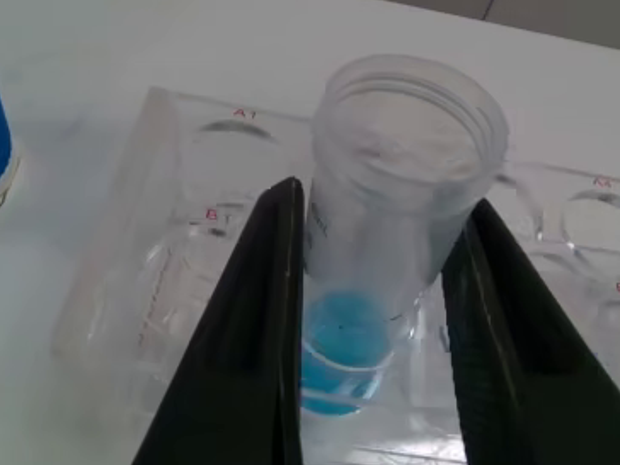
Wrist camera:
### Which object has the greater depth, point (x=496, y=33) or point (x=498, y=390)?
point (x=496, y=33)

### Which one is more in the foreground, point (x=597, y=113) or point (x=607, y=424)?
point (x=607, y=424)

### Is point (x=50, y=317) less than 10cm out from the lens?
no

